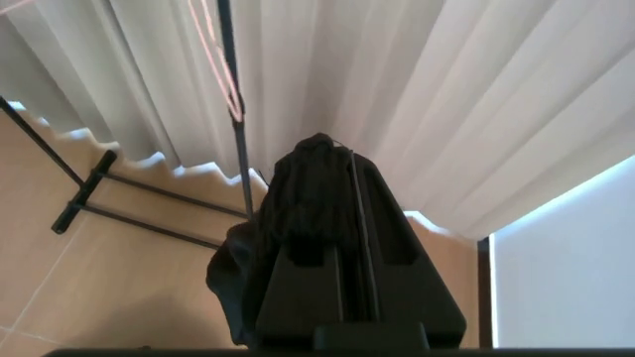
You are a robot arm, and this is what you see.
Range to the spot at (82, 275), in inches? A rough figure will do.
Maybe 48 in.

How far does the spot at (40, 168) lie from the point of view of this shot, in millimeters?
It's 1424 mm away.

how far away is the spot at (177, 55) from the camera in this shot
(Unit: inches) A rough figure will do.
About 38 in from the camera.

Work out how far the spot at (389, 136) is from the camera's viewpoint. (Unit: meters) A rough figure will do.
Somewhere near 1.03 m.

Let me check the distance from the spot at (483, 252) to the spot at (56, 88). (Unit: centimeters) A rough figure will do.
Roughly 192 cm.

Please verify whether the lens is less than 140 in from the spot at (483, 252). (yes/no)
yes

